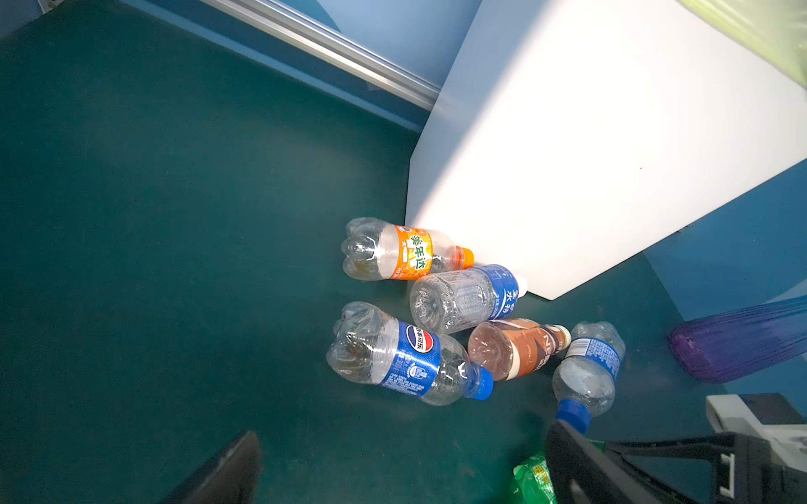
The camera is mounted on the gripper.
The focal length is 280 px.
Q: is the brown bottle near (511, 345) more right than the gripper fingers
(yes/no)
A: Yes.
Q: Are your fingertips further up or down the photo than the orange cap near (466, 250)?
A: Down.
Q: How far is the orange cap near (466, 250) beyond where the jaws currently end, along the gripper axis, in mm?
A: ~244 millimeters.
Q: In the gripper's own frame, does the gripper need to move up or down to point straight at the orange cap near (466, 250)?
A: Down.
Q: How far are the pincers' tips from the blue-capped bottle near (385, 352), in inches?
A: ~4.9 inches.
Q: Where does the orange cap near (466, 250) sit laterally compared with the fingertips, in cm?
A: Right 8.4 centimeters.
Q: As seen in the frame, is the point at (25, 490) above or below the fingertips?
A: Below.
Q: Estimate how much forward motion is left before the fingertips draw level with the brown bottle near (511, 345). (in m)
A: ~0.148 meters.
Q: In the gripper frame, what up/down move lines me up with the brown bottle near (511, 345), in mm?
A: Down 96 millimeters.
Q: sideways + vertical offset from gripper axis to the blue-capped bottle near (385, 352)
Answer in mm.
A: Left 9 millimeters / down 65 millimeters.
